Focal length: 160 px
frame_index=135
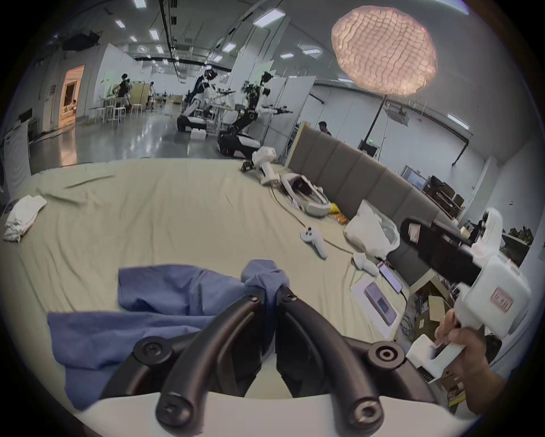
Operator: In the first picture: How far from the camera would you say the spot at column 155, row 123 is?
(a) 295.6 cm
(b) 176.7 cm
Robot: a
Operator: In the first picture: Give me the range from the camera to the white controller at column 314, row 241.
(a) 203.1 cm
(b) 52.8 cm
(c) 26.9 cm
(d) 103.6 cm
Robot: b
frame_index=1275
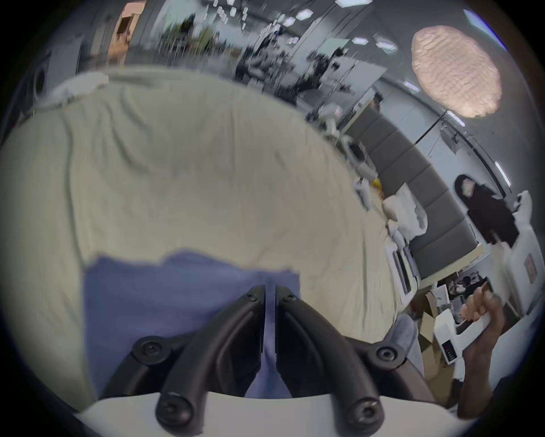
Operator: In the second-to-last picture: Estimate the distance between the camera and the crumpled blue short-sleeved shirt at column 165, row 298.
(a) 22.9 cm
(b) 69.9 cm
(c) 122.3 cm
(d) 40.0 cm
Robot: a
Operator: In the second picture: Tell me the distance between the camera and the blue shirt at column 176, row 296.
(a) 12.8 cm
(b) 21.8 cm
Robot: a
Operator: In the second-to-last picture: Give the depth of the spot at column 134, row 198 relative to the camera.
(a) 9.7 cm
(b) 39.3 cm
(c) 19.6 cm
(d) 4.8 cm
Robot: b
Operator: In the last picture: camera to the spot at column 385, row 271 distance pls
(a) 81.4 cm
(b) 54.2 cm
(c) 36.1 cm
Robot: c
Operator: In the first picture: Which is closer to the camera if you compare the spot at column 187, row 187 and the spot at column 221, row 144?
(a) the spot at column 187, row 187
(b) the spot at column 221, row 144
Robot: a
